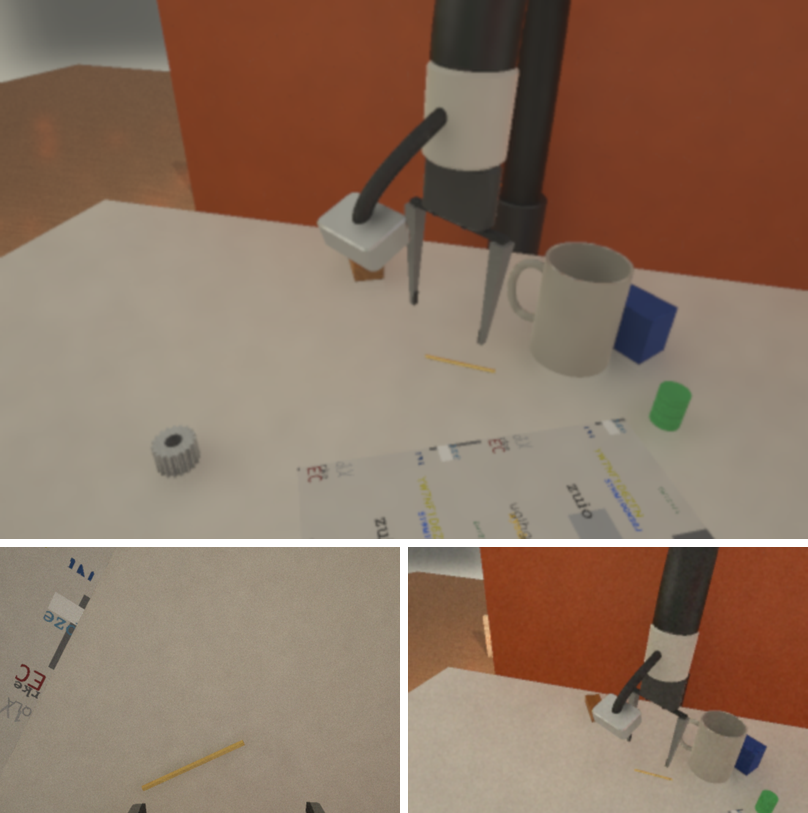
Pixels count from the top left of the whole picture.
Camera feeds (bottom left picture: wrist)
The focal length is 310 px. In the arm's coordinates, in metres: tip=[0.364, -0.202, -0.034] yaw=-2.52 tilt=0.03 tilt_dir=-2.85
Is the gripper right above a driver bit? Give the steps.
Driver bit: pixel (193, 765)
Going straight down, the gripper lands at: (223, 760)
Gap right in the image ≈ -0.019 m
Gap up in the image ≈ 0.000 m
Image right, in the arm's axes = (cos(yaw), sin(yaw)) = (cos(-2.52), sin(-2.52)) = (-0.813, -0.582)
Image up, in the arm's axes = (-sin(yaw), cos(yaw)) = (0.582, -0.813)
Move = gap right * image right + gap up * image up = -0.019 * (-0.813, -0.582) + 0.000 * (0.582, -0.813) = (0.015, 0.011) m
Goal = tip + move = (0.364, -0.202) + (0.015, 0.011) = (0.379, -0.191) m
Distance to move = sqrt(0.015^2 + 0.011^2) = 0.019 m
Lined up (within 0.02 m)? 0.019 < 0.02, so yes
